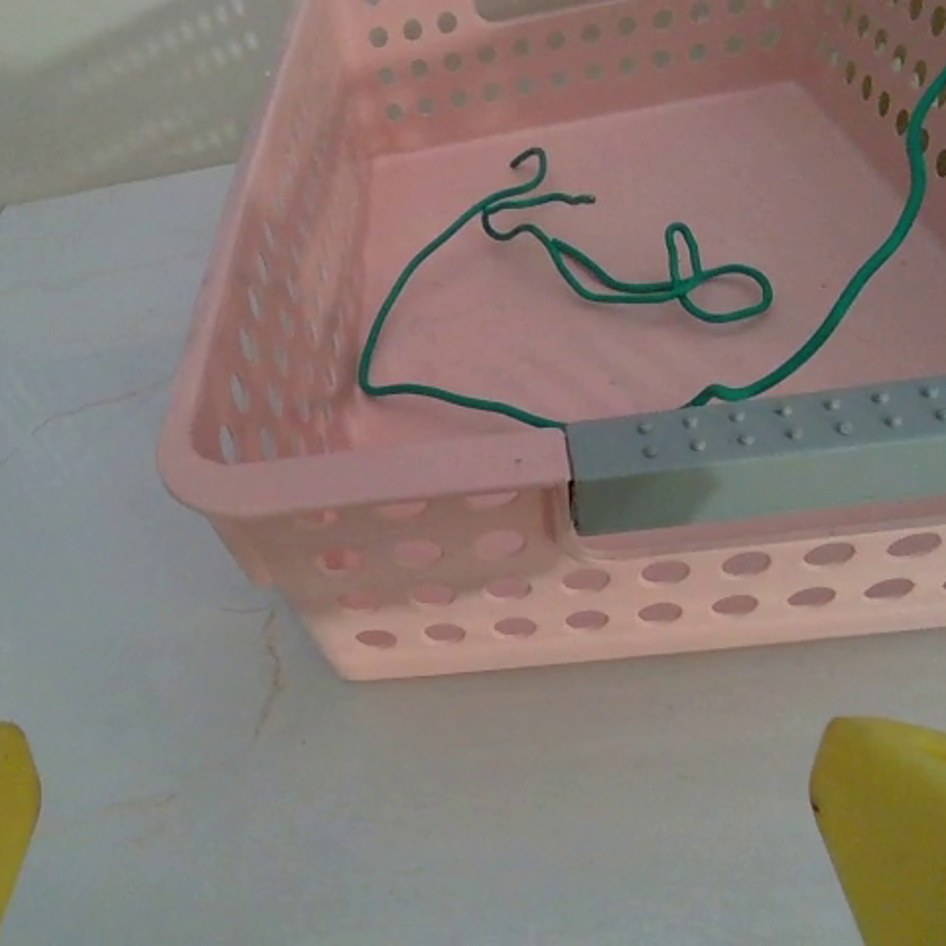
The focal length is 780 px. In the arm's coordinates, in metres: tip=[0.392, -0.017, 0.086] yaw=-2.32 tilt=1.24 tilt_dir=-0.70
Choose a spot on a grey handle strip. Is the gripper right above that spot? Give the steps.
Grey handle strip: at (803, 464)
Spot straight below the gripper: (481, 929)
Gap right in the picture ≈ 0.054 m
Gap up in the picture ≈ 0.033 m
Picture right, in the arm's axes = (cos(yaw), sin(yaw)) = (cos(-2.32), sin(-2.32)) = (-0.681, -0.732)
Picture up, in the arm's axes = (-sin(yaw), cos(yaw)) = (0.732, -0.681)
Move = gap right × picture right + gap up × picture up = 0.054 × (-0.681, -0.732) + 0.033 × (0.732, -0.681) = (-0.013, -0.062) m
Goal = tip + move = (0.392, -0.017) + (-0.013, -0.062) = (0.379, -0.079) m
Distance to move = √((-0.013)² + (-0.062)²) = 0.063 m
Lined up (within 0.02 m)? 0.063 ≥ 0.02, so no
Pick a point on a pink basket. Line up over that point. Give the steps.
Pink basket: at (367, 464)
Spot straight below the gripper: (481, 929)
Gap right in the picture ≈ -0.006 m
Gap up in the picture ≈ 0.042 m
Picture right, in the arm's axes = (cos(yaw), sin(yaw)) = (cos(-2.32), sin(-2.32)) = (-0.681, -0.732)
Picture up, in the arm's axes = (-sin(yaw), cos(yaw)) = (0.732, -0.681)
Move = gap right × picture right + gap up × picture up = -0.006 × (-0.681, -0.732) + 0.042 × (0.732, -0.681) = (0.035, -0.024) m
Goal = tip + move = (0.392, -0.017) + (0.035, -0.024) = (0.427, -0.041) m
Distance to move = √(0.035² + (-0.024)²) = 0.042 m
Already lined up (within 0.02 m)? 0.042 ≥ 0.02, so no
